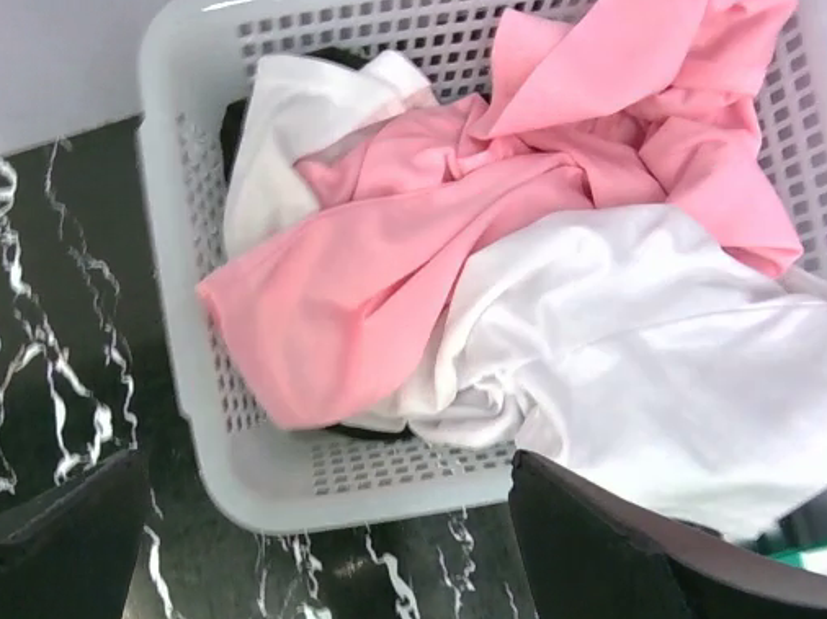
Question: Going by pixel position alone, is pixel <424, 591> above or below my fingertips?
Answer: Below.

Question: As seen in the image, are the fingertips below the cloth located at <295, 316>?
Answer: Yes.

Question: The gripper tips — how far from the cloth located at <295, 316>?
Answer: 18.2 cm.

